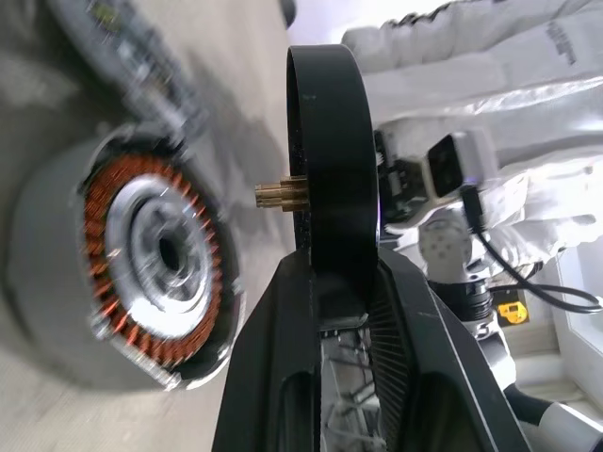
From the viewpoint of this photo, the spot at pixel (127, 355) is 11.2 cm away.
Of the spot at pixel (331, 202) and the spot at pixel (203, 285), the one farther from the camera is the spot at pixel (203, 285).
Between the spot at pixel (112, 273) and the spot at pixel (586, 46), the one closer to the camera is the spot at pixel (112, 273).
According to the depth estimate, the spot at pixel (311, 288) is 7.5 cm from the camera.
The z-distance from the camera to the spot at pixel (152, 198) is 14.2 cm.
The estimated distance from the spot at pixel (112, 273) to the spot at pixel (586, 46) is 79.6 cm.
